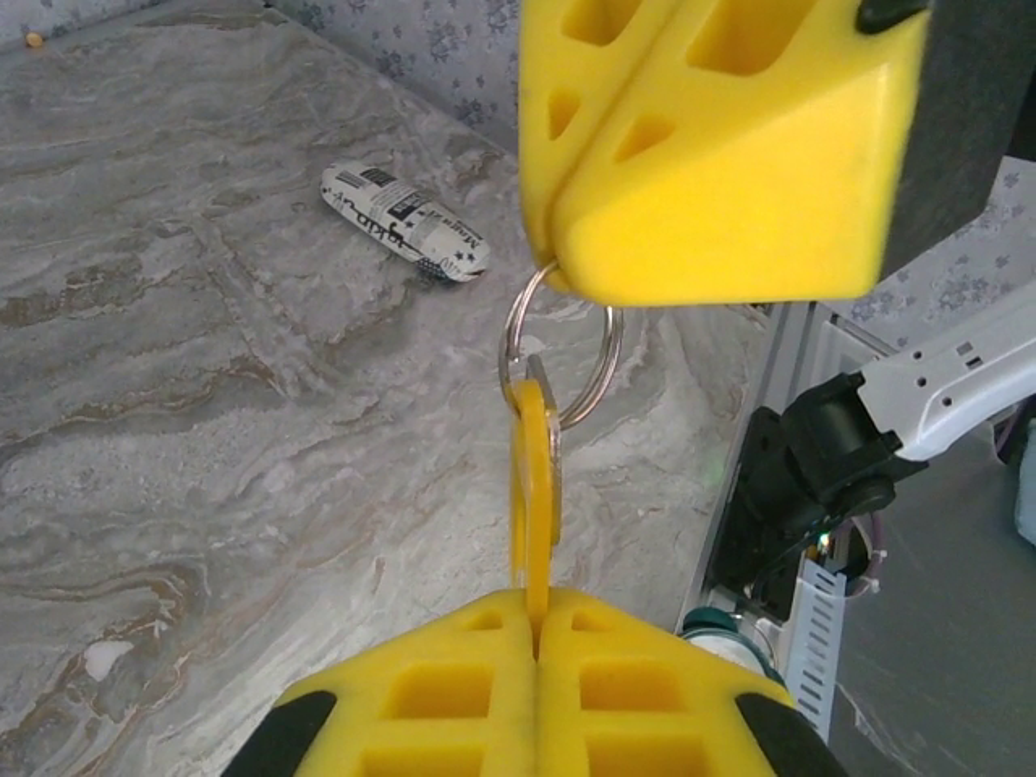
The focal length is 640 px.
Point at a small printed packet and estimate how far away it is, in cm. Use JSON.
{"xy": [405, 219], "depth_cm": 53.5}
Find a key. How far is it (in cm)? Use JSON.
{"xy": [533, 470], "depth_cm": 7.9}
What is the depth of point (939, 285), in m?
0.671
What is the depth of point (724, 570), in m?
0.483
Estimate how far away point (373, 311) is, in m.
0.520
